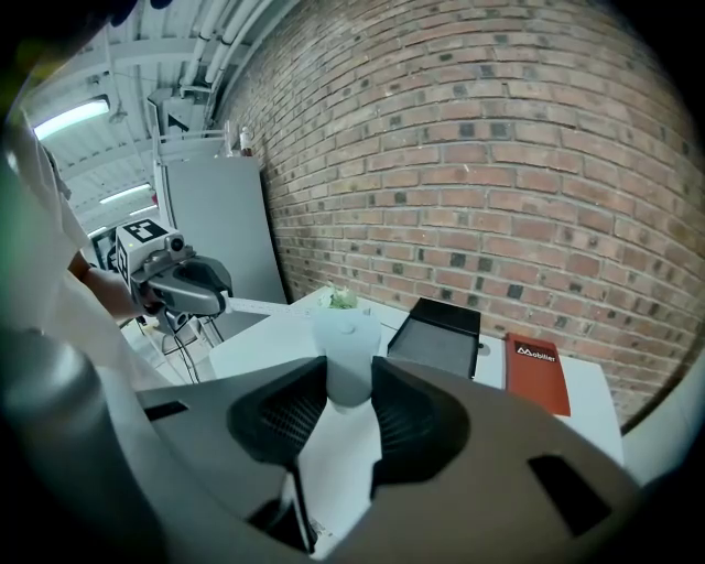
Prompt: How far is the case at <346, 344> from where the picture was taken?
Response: 113 millimeters

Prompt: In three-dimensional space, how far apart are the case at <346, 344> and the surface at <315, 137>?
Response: 790 millimeters

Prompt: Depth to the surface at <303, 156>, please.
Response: 643 millimeters

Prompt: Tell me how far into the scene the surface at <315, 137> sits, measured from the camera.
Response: 562 millimeters

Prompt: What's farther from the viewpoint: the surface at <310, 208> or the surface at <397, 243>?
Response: the surface at <310, 208>

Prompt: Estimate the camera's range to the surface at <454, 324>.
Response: 416 millimeters

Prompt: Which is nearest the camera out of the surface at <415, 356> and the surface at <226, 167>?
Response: the surface at <415, 356>

